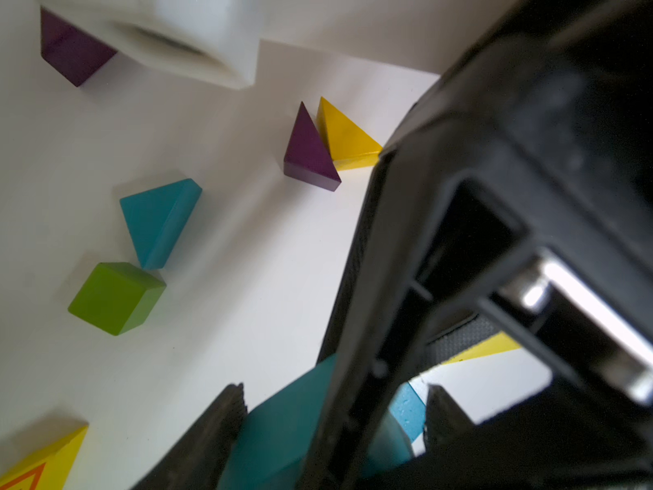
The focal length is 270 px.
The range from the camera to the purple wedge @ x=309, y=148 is 18.8 cm.
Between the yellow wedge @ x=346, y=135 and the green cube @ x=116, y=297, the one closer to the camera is the green cube.
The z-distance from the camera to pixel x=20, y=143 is 18.5 cm.
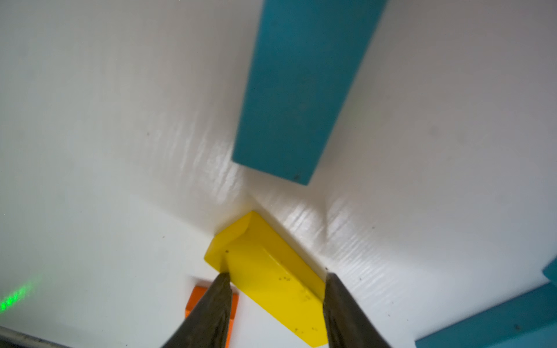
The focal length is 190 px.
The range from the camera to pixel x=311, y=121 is 6.2 cm.
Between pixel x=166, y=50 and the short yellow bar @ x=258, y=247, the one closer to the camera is pixel x=166, y=50.
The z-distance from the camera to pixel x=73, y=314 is 14.4 cm.
